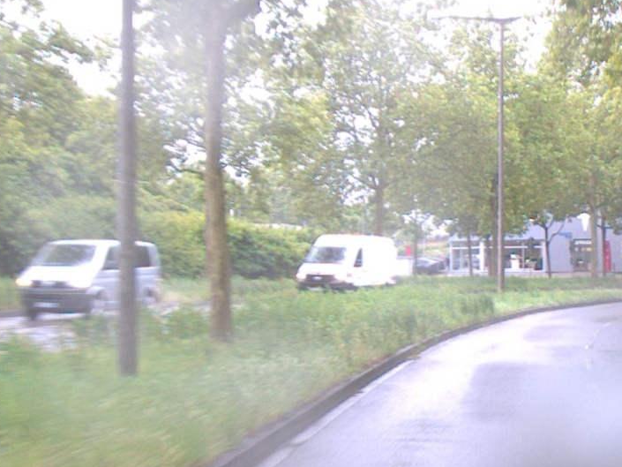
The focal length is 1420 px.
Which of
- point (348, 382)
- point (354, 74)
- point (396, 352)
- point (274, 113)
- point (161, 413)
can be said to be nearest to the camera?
point (161, 413)

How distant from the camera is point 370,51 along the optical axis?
6913 centimetres

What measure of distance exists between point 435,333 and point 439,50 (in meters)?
43.9

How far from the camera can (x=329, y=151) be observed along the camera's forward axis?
218 feet

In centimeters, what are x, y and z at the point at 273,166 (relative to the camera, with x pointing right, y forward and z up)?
(-149, 5848, 259)

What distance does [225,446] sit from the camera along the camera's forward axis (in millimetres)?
10586

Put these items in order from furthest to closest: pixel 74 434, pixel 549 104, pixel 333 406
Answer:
pixel 549 104, pixel 333 406, pixel 74 434

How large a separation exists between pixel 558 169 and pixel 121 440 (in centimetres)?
7079

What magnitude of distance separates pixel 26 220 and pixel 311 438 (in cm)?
4390

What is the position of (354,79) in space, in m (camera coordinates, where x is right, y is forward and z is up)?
(2.02, 66.01, 6.78)

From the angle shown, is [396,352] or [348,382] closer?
[348,382]

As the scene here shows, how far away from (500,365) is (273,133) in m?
37.1

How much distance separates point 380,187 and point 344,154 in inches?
99.3

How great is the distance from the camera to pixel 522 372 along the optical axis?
2024 centimetres

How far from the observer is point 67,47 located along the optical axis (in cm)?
4059

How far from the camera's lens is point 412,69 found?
223 feet

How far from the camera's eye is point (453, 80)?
229 ft

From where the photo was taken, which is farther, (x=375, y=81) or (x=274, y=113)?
(x=375, y=81)

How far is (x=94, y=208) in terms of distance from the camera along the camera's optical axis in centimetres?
6239

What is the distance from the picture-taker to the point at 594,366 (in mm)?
21413

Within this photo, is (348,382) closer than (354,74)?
Yes

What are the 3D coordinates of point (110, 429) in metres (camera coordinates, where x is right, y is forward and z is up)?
(-1.37, 10.00, -1.28)

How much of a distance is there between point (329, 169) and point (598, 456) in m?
55.1
